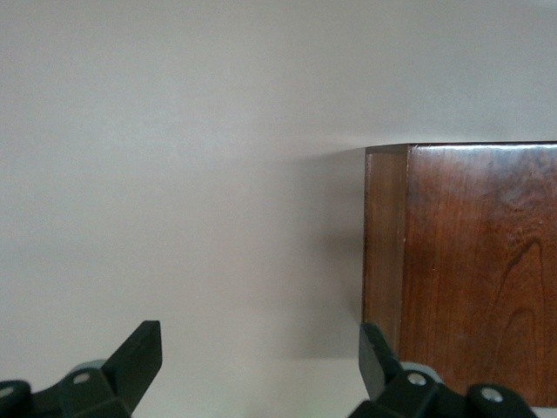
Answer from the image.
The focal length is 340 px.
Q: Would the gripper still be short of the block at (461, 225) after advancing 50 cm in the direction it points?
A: No
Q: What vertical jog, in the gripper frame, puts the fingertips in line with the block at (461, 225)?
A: Up: 25 mm
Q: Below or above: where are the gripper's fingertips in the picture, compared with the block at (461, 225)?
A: Below
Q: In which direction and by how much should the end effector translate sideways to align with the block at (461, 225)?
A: Right: 226 mm
